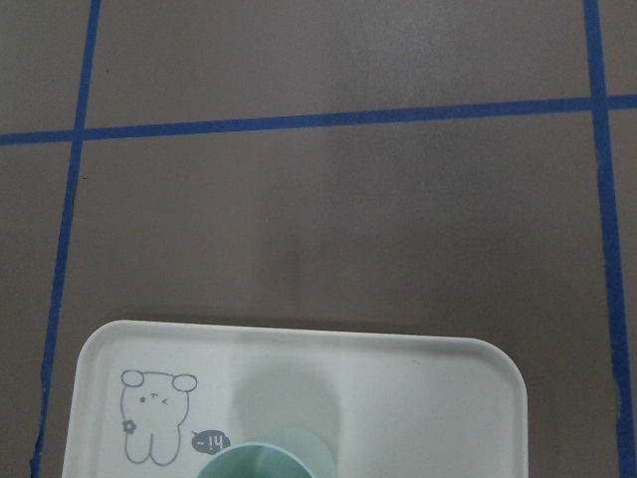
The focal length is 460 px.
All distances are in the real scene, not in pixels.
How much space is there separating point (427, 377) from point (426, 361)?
10 mm

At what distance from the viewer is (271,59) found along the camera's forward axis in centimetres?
36.4

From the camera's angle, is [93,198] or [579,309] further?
[93,198]

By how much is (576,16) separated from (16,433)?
517mm

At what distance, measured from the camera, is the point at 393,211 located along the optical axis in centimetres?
32.6

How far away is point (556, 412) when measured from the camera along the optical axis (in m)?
0.29

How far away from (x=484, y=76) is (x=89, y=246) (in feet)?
1.08

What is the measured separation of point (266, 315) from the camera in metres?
0.33

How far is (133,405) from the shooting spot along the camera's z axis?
33.3 centimetres

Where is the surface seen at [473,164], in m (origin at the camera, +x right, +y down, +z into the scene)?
(0.108, -0.051, 0.321)

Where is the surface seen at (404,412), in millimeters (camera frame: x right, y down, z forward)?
(56, 114, 298)

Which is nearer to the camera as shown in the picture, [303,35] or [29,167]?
[303,35]

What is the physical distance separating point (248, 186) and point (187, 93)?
3.85 inches

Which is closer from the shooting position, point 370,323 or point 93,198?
point 370,323

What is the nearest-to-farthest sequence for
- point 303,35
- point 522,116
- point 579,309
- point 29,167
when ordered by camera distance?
point 579,309 < point 522,116 < point 303,35 < point 29,167

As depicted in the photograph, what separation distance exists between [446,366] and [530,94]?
0.648 ft

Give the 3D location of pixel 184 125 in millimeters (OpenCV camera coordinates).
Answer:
(-108, -89, 368)

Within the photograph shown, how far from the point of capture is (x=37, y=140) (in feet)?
1.29

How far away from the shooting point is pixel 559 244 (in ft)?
0.99

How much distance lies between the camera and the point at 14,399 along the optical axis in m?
0.35

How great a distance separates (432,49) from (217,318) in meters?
0.25

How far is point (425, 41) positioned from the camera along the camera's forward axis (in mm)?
342

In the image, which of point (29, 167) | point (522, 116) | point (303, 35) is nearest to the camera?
point (522, 116)
